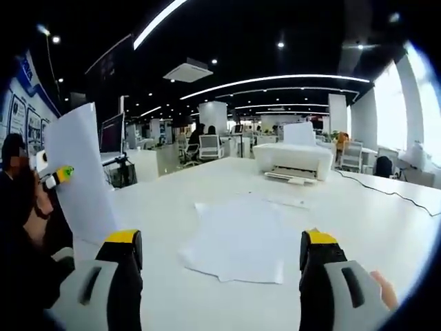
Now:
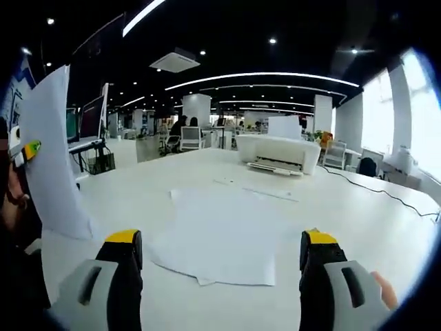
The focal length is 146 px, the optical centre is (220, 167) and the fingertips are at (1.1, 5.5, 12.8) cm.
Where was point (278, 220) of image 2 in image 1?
[291, 228]
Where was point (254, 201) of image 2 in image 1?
[270, 211]
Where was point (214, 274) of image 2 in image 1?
[233, 274]
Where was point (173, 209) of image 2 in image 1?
[197, 221]
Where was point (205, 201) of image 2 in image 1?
[226, 212]
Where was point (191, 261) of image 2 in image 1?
[214, 263]
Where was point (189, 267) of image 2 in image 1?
[212, 267]
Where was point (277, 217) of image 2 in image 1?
[290, 225]
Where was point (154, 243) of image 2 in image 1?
[183, 250]
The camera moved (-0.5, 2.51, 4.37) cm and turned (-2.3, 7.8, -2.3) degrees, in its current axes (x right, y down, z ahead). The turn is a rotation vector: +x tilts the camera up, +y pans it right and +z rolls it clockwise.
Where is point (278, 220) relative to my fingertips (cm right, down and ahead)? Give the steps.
In image 1: (291, 228)
Lens distortion: too large to triangulate
Depth ≈ 29.1 cm
Right of the camera ≈ 12.8 cm
Down from the camera ≈ 11.8 cm
Offset = (right, down, depth) − fingertips = (12.8, 11.8, 29.1) − (1.1, 5.5, 12.8) = (11.7, 6.3, 16.3) cm
Between the fingers? no
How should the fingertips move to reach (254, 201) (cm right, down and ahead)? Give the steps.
In image 1: (270, 211)
Lens distortion: small
Corrected for the turn = (270, 211) rotated by (2.3, -7.8, 2.3) degrees = (247, 205)
Shift in x = 247 − 254 = -7 px, too small to triangulate
Depth ≈ 37.5 cm
Right of the camera ≈ 9.1 cm
Down from the camera ≈ 9.2 cm
Offset = (right, down, depth) − fingertips = (9.1, 9.2, 37.5) − (1.1, 5.5, 12.8) = (8.0, 3.7, 24.7) cm
Between the fingers? no
